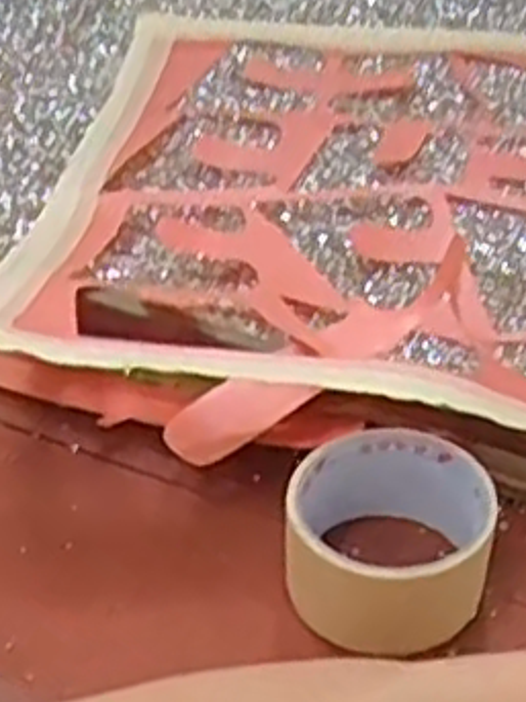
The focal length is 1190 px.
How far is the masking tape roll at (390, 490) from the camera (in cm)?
51.6
